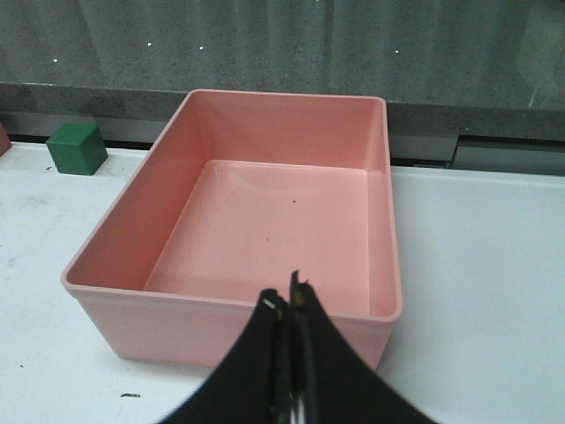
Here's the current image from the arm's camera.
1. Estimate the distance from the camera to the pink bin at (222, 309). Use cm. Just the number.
29.9
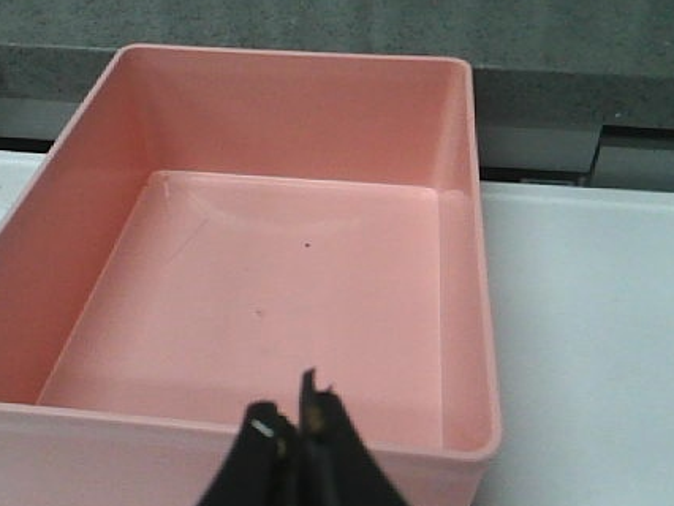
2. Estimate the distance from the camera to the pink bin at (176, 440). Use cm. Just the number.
29.7
